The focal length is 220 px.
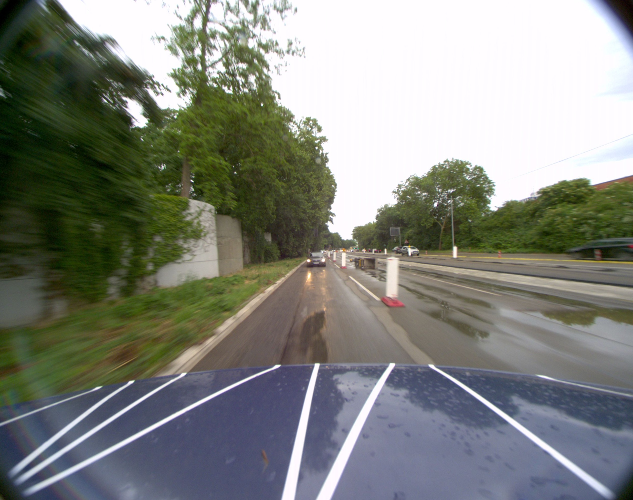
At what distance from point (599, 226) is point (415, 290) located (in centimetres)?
2455

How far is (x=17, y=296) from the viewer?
15.1 feet

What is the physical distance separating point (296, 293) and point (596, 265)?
55.3 ft

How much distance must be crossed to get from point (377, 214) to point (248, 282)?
238ft

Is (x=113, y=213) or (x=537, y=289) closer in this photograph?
(x=113, y=213)

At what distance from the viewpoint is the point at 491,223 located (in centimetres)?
3622

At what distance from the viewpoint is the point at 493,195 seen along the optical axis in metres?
39.3

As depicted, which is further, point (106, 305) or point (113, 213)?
point (106, 305)

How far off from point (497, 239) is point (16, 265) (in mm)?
43065

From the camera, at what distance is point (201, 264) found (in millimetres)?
11001

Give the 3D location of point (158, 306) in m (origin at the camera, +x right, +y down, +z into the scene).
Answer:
(-3.90, 1.32, 5.44)

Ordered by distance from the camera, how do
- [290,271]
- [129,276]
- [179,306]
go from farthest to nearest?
[290,271]
[129,276]
[179,306]

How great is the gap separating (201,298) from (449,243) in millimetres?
45909

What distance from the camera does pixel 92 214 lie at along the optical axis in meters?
3.75

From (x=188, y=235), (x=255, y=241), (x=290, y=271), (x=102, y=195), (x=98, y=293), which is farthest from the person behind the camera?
(x=255, y=241)

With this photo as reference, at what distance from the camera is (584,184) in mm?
24485

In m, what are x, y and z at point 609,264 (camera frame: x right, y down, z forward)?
(16.42, 0.68, 12.49)

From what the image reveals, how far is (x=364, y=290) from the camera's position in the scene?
866 centimetres

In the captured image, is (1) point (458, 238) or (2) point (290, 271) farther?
(1) point (458, 238)

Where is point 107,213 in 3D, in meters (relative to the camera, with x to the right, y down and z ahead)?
(-3.77, -0.70, 3.99)

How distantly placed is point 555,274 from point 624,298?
4343 mm

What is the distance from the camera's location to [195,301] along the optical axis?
626 centimetres

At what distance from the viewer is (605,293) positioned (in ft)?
21.4
